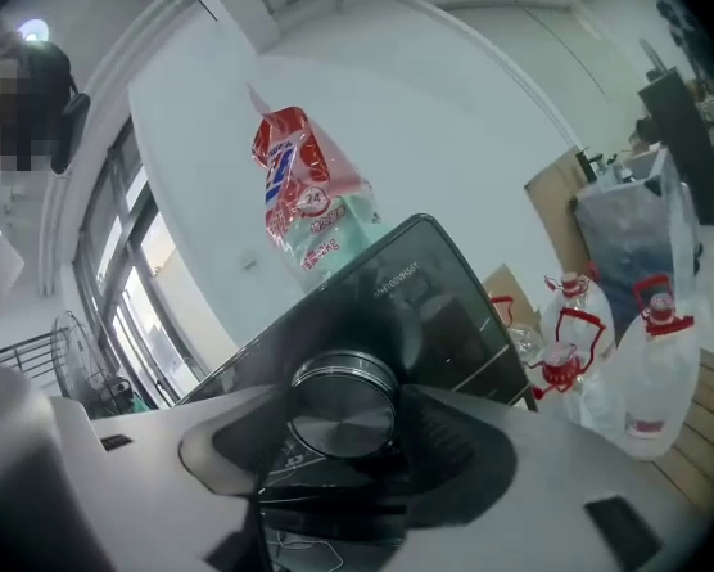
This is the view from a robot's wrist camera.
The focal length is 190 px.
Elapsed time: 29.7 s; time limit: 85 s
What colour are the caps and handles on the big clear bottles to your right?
The caps and handles on the bottles are red.
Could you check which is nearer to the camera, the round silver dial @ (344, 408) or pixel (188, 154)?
round silver dial @ (344, 408)
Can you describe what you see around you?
A glossy black appliance with a round metallic knob is right in front of the gripper, and a red and clear plastic package is just behind it. Large clear bottles stand on the right near some cardboard, and there are tall windows and a fan on the left. The walls are white.
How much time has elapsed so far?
29.7 s
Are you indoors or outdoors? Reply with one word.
Indoors
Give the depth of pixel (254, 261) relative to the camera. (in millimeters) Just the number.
906
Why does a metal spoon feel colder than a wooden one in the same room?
Metal conducts heat away from your hand faster than wood does, so it feels colder even at the same temperature.
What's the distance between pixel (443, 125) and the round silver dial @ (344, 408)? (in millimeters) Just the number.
1172
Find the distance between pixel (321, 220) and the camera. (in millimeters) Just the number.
159
